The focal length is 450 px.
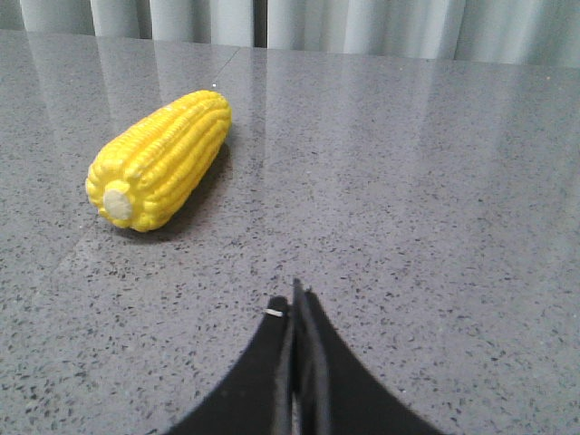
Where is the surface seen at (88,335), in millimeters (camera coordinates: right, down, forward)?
(-82, 53, 186)

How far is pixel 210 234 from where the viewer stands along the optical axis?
9.91 inches

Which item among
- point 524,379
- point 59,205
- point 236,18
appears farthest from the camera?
point 236,18

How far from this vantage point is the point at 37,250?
0.764 feet

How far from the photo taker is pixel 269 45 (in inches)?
26.47

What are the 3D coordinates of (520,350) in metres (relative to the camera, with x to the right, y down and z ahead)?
(0.099, 0.060, 0.190)

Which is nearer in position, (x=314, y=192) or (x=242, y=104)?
(x=314, y=192)

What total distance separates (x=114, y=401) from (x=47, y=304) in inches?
2.55

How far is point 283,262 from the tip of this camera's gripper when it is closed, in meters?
0.117

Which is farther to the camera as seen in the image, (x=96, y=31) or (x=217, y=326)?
(x=96, y=31)

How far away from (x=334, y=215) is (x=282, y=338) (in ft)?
0.620

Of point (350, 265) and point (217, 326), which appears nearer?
point (217, 326)

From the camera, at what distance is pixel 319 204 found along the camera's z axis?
11.22 inches

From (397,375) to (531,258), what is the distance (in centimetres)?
12.0

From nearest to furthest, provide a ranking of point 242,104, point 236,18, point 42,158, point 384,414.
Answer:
point 384,414 < point 42,158 < point 242,104 < point 236,18

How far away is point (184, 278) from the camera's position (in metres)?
0.219

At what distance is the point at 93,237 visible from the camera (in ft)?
0.802

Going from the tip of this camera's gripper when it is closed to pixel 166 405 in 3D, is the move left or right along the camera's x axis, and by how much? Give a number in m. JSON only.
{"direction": "left", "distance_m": 0.046}

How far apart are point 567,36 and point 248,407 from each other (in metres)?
0.752

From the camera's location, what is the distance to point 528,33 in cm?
62.9

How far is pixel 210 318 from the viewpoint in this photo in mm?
197

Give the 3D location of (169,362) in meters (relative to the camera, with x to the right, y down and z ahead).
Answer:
(-0.046, 0.061, 0.177)

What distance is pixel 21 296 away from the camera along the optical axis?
0.669ft

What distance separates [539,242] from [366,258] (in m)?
0.105

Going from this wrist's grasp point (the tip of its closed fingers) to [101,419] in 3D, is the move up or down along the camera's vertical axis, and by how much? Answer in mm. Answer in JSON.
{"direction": "down", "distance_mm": 41}

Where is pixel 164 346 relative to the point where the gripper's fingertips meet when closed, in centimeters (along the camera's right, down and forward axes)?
(-5.3, 2.5, 6.6)

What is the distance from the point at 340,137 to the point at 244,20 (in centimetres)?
38.1
